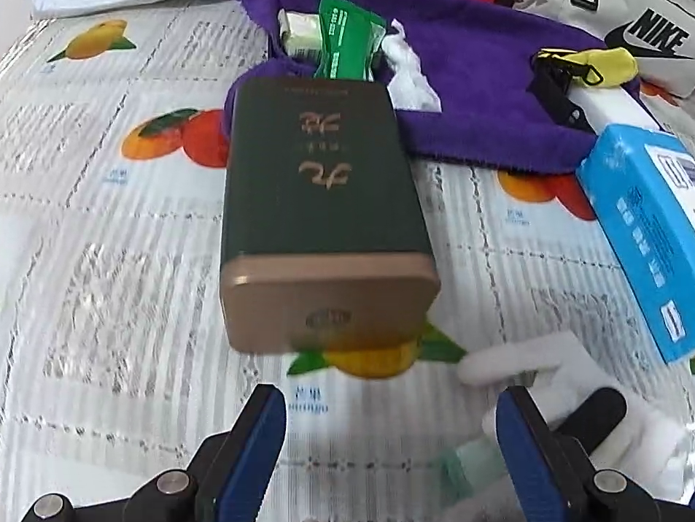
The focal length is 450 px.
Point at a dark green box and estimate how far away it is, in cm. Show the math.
Position in the image: (319, 204)
Endpoints: (223, 215), (423, 215)
Size in the image = 423 - 223 = 200 px
Actual size ≈ 7.6 cm
Distance from the camera = focal length · actual size / size in the image = 450 · 7.6 / 200 = 17.1 cm
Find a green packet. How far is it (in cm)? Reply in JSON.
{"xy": [344, 40], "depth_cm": 28.0}
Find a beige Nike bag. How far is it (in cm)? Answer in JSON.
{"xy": [632, 0], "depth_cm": 38.2}
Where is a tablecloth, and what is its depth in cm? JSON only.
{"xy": [34, 285], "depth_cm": 17.5}
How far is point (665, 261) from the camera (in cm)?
23.3
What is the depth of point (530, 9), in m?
0.44
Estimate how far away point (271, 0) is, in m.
0.30
